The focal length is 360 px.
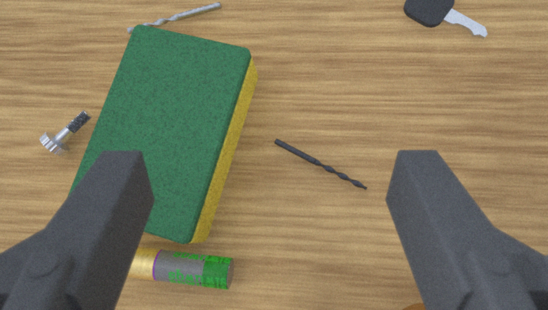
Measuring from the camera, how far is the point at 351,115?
0.603 feet

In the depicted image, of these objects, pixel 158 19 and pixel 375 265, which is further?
pixel 158 19

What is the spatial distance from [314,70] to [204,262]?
0.365ft

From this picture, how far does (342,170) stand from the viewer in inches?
7.03

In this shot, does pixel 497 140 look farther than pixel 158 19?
No

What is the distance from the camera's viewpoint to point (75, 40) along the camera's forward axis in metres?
0.210

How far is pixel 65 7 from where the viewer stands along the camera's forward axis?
0.216 m

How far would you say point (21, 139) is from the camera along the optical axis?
0.200 meters

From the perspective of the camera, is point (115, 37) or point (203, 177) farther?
point (115, 37)

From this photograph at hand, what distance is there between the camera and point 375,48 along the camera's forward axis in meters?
0.190

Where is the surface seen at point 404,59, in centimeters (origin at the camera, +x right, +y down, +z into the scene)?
(6.8, -4.9, 18.7)

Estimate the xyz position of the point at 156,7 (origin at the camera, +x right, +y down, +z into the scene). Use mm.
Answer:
(-68, -86, 209)

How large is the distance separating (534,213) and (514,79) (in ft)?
0.215

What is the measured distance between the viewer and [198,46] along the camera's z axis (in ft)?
0.552

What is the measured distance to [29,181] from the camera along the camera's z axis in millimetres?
195

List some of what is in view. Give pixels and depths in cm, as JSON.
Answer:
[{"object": "bolt", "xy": [64, 135], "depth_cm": 18.8}, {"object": "sponge", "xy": [177, 123], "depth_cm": 16.1}, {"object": "battery", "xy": [183, 268], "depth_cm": 16.2}, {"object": "key", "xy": [440, 13], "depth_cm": 18.7}]

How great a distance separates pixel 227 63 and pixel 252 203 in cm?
6.9

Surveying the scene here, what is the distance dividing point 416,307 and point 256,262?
0.074 meters
